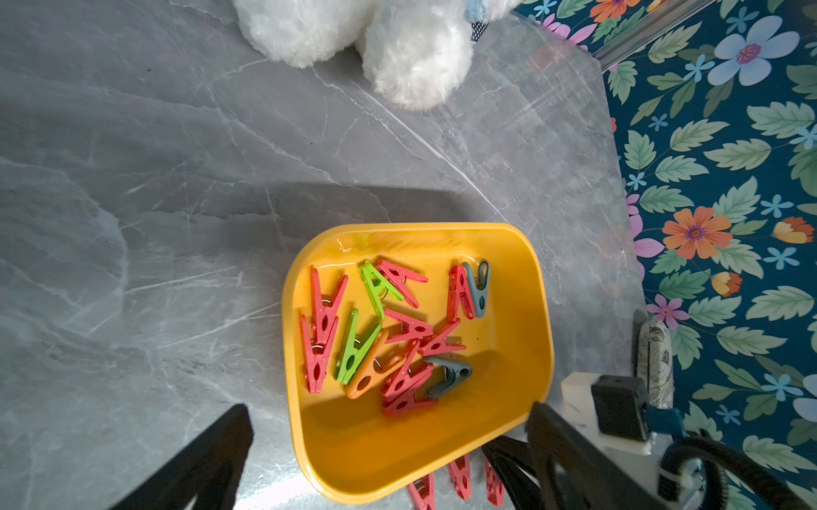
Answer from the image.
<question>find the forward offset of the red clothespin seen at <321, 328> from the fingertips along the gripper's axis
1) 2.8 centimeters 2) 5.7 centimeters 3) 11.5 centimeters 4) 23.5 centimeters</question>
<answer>3</answer>
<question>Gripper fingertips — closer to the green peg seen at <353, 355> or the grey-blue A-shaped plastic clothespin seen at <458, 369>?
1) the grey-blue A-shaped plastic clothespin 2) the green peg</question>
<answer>2</answer>
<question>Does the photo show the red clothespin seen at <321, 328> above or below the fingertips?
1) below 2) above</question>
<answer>2</answer>
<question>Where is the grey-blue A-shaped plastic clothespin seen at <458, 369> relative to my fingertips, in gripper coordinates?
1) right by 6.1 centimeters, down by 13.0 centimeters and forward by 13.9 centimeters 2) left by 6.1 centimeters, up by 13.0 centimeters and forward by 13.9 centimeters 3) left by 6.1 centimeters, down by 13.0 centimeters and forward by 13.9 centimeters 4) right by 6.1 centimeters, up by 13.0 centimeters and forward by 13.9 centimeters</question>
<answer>1</answer>
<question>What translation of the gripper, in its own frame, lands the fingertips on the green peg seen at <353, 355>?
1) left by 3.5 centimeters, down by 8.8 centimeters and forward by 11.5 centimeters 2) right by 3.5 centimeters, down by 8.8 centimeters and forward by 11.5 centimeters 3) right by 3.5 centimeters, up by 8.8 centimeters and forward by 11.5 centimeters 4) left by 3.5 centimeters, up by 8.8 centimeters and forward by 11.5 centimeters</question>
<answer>1</answer>
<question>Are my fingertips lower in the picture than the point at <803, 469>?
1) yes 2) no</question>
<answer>2</answer>
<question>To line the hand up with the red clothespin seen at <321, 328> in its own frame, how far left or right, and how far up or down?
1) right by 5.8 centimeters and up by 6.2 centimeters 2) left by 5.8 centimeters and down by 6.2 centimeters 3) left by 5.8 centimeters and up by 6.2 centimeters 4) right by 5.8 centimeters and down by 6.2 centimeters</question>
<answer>2</answer>
